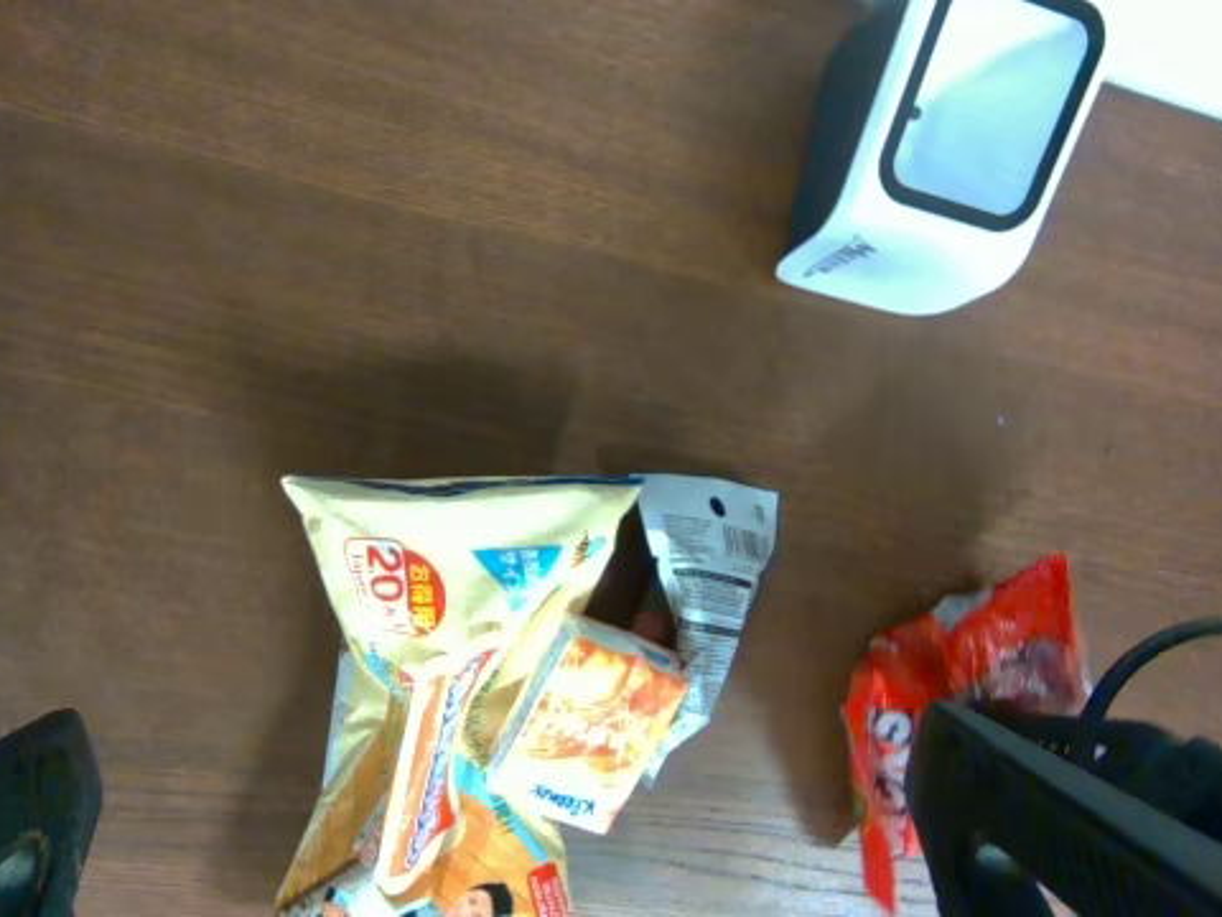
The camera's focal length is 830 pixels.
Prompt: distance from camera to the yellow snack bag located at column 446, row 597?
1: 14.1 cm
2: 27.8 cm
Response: 2

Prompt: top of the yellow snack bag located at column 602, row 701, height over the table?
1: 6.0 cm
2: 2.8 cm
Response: 1

